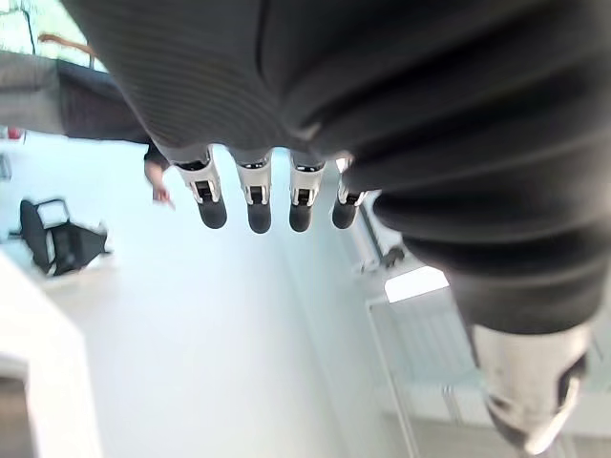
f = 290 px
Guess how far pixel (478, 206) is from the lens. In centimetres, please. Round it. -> 6 cm
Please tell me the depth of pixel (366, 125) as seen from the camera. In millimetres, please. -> 61 mm
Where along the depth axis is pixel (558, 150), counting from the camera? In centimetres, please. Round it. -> 5 cm
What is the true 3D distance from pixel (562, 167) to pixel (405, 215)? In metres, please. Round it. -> 0.03 m
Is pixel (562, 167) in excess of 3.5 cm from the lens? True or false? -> true
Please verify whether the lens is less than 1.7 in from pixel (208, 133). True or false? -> false
